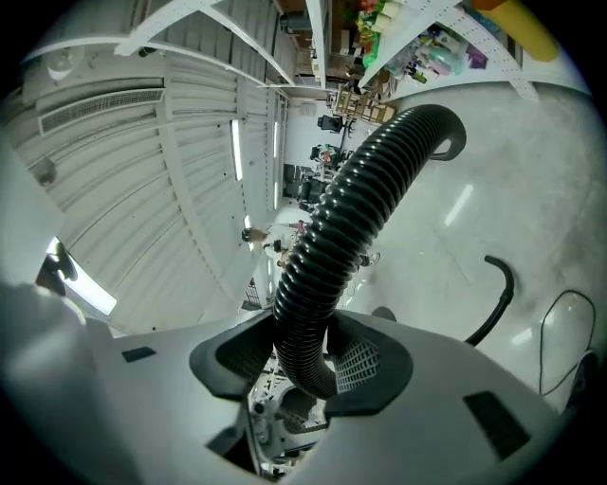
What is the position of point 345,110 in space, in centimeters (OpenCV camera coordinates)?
(58.4, -170.8, 144.3)

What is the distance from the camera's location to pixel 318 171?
4902 millimetres

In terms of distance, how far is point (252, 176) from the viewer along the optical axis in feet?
14.400

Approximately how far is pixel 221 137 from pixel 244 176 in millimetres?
1439

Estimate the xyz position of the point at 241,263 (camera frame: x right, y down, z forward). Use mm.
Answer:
(-2043, 779, 4707)

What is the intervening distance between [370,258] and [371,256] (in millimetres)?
37

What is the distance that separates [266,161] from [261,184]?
944mm

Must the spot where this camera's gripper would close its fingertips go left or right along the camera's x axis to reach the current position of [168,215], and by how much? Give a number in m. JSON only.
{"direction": "left", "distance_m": 1.997}

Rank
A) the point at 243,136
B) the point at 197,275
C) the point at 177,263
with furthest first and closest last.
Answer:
the point at 243,136 → the point at 197,275 → the point at 177,263

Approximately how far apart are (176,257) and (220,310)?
236.8 centimetres

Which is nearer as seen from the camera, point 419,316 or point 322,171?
point 419,316

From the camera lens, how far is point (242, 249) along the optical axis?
4625mm

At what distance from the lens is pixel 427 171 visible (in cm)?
90.2

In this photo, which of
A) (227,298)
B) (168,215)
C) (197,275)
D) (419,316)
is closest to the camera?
(419,316)

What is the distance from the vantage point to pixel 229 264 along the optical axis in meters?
3.911

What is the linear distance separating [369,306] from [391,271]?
1.810 feet

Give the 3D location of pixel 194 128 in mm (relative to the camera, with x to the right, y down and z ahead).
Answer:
(-1741, -1861, 1671)

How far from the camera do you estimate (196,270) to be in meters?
2.554

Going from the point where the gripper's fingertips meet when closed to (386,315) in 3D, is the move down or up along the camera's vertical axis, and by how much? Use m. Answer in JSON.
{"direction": "down", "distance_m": 0.668}

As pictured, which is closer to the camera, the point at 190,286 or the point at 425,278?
the point at 425,278

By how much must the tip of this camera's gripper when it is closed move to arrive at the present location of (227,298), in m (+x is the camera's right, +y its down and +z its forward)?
(-2.259, 1.726, 3.868)

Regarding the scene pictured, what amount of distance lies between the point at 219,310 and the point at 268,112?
6.593 metres

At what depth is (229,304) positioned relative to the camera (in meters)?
4.096

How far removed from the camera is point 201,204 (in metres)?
2.431

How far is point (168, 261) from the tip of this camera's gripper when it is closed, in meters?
2.732

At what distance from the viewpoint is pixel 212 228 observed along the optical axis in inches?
116.21

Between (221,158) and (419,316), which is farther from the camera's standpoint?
(221,158)
